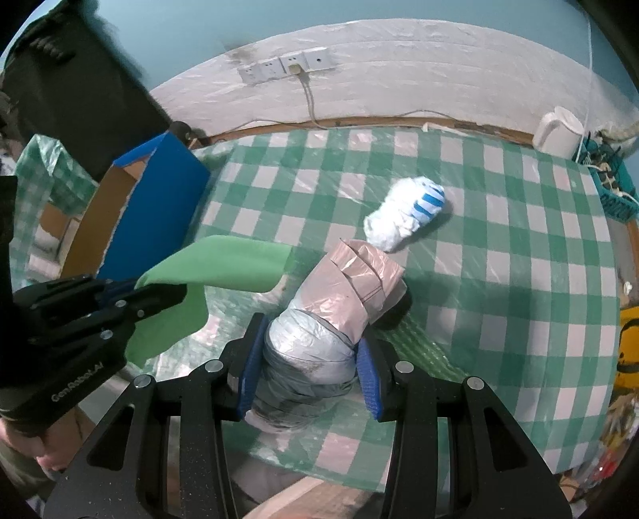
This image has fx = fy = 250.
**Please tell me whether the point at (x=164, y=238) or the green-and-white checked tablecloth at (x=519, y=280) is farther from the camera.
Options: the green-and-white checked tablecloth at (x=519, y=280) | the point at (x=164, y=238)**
the point at (x=164, y=238)

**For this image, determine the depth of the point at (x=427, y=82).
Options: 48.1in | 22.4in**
22.4in

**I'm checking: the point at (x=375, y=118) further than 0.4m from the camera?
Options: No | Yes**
Yes

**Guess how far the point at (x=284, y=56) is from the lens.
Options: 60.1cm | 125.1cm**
60.1cm

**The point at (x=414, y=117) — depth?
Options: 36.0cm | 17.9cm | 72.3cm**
72.3cm

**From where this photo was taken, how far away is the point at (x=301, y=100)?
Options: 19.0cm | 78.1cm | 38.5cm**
78.1cm

